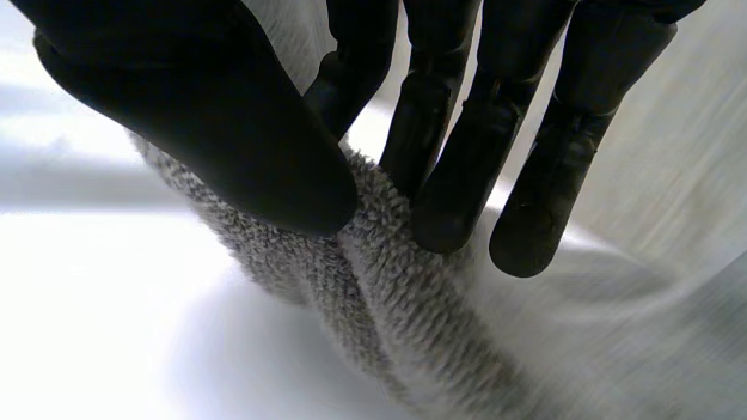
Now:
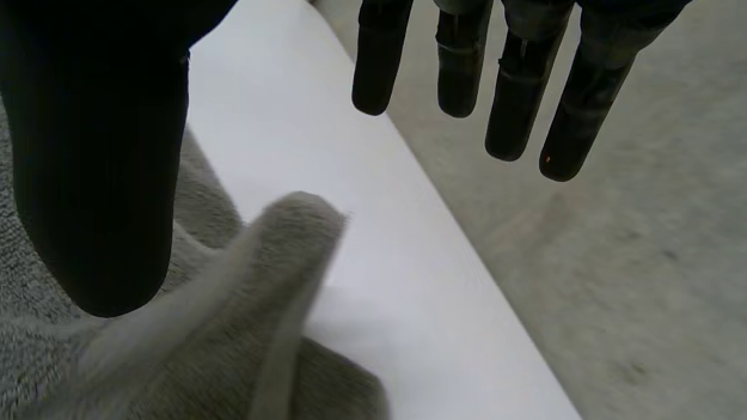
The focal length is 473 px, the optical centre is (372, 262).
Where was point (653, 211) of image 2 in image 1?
out of view
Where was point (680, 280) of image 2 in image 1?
out of view
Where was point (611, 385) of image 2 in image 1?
out of view
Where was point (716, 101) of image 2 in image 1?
out of view
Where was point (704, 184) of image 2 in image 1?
out of view
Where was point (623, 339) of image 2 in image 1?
out of view
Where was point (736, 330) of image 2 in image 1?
out of view
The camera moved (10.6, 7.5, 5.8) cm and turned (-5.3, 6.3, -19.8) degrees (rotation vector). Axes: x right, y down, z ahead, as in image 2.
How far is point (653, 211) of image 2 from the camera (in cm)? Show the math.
Same point in image 1: out of view, so can't triangulate
Depth ≈ 46.9 cm
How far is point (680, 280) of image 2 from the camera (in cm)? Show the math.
Same point in image 1: out of view, so can't triangulate
Depth ≈ 45.0 cm
